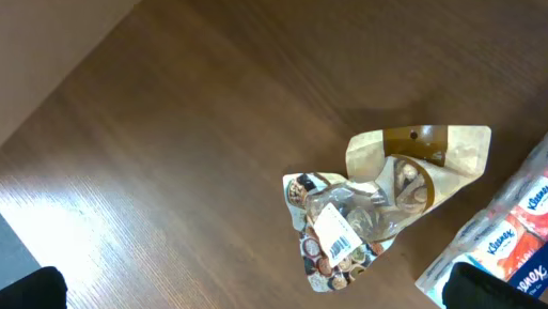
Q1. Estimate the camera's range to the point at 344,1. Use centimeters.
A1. 45.2 cm.

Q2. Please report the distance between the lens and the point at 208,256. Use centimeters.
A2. 40.7 cm.

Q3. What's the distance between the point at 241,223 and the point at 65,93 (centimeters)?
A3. 31.3 cm.

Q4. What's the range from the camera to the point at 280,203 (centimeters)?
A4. 40.8 cm.

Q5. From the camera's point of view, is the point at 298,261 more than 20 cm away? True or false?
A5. True.

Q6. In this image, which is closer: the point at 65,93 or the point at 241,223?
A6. The point at 241,223.

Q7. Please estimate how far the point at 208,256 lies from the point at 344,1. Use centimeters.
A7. 36.2 cm.

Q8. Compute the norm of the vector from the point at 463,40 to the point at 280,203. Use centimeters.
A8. 29.4 cm.

